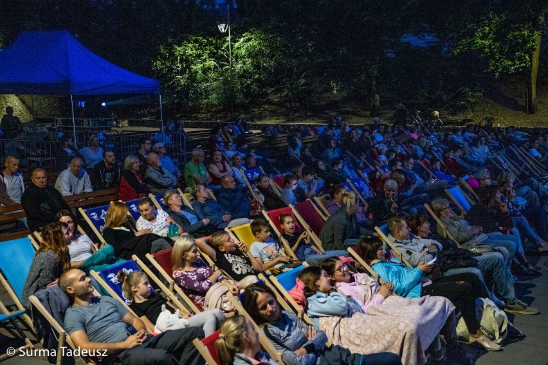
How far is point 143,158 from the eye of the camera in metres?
10.0

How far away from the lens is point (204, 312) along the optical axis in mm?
4902

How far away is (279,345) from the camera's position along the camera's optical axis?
464cm

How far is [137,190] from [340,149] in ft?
20.9

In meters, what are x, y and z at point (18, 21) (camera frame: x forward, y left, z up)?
(27.67, 11.05, 6.98)

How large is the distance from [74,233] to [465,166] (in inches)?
386

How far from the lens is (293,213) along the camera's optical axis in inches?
320

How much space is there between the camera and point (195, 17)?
111 feet

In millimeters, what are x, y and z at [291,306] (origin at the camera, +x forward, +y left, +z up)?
(5445, -151, -1061)

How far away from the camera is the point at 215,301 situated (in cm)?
536

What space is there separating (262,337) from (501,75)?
3056 cm

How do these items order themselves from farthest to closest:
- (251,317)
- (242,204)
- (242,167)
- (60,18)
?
(60,18), (242,167), (242,204), (251,317)

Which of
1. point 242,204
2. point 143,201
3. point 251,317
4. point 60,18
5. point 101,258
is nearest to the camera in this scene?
point 251,317

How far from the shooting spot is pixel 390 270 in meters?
6.28

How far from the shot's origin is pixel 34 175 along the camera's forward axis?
7.15 meters

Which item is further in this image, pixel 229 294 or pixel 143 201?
pixel 143 201

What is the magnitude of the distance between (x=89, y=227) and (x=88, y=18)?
1048 inches

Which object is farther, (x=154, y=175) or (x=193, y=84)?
(x=193, y=84)

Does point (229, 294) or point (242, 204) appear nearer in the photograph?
point (229, 294)

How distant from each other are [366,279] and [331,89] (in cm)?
2964

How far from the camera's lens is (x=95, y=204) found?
838 cm

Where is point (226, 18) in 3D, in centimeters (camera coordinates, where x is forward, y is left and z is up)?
(3198, 240, 820)

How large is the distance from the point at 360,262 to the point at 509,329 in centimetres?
162
